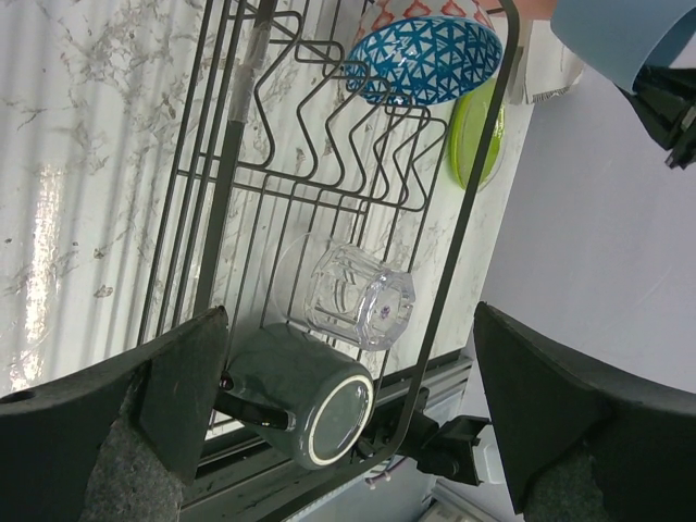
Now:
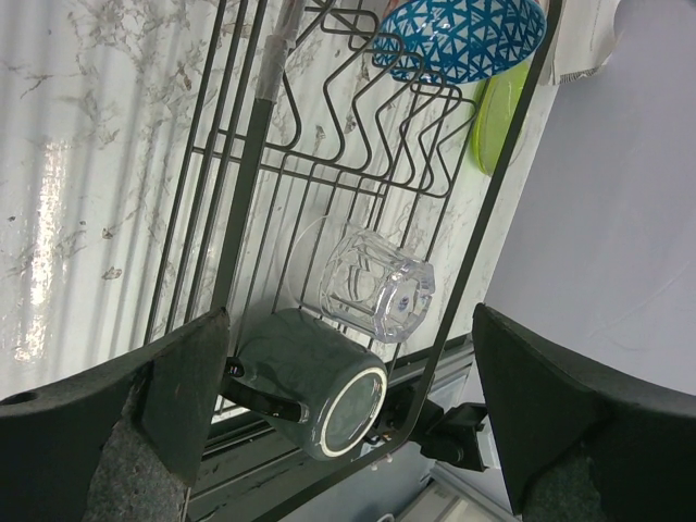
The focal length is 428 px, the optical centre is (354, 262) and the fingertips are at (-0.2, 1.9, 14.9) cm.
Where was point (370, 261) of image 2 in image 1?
[355, 275]
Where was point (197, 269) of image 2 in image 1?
[181, 285]
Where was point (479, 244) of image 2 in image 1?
[456, 253]
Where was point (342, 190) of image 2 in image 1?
[324, 209]
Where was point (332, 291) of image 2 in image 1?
[316, 304]
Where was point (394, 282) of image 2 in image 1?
[373, 290]
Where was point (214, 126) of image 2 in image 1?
[196, 150]
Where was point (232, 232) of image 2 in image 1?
[209, 247]
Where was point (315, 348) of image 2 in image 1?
[302, 359]
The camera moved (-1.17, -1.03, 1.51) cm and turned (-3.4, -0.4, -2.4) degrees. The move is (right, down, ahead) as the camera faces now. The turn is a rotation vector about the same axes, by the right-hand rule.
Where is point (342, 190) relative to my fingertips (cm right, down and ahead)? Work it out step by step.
Same point in image 1: (324, 209)
Lens distortion: small
With the camera's turn undone = (324, 209) rotated by (3.4, 0.4, 2.4) degrees = (330, 182)
Parallax in x = 330 − 342 = -12 px
Pixels from centre = 330 − 354 = -24 px
Depth = (focal length × move right − pixels from centre × move ahead) ÷ parallax = (428 × (-1.17) − (-24) × 1.51) ÷ (-12) = (-500.76 − (-36.24)) ÷ (-12) = -464.52 ÷ (-12) = 38.7 cm
Right of the camera = (x − centre x) × depth ÷ focal length = (342 − 354) × 38.7 ÷ 428 = -1.1 cm
Down from the camera = (y − centre y) × depth ÷ focal length = (190 − 262) × 38.7 ÷ 428 = -6.5 cm
Offset = (right, down, depth) − fingertips = (-1.1, -6.5, 38.7) − (-0.2, 1.9, 14.9) = (-0.9, -8.4, 23.8) cm
Between the fingers? no
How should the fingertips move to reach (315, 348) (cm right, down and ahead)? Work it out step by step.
Same point in image 1: (302, 359)
Lens distortion: small
With the camera's turn undone = (302, 359) rotated by (3.4, 0.4, 2.4) degrees = (302, 330)
Parallax in y = 330 − 348 = -18 px
Pixels from centre = 330 − 262 = 68 px
Depth = (focal length × move down − pixels from centre × move ahead) ÷ parallax = (428 × (-1.03) − 68 × 1.51) ÷ (-18) = (-440.84 − 102.68) ÷ (-18) = -543.52 ÷ (-18) = 30.2 cm
Right of the camera = (x − centre x) × depth ÷ focal length = (315 − 354) × 30.2 ÷ 428 = -2.8 cm
Down from the camera = (y − centre y) × depth ÷ focal length = (348 − 262) × 30.2 ÷ 428 = 6.1 cm
Offset = (right, down, depth) − fingertips = (-2.8, 6.1, 30.2) − (-0.2, 1.9, 14.9) = (-2.6, 4.2, 15.3) cm
Between the fingers? no
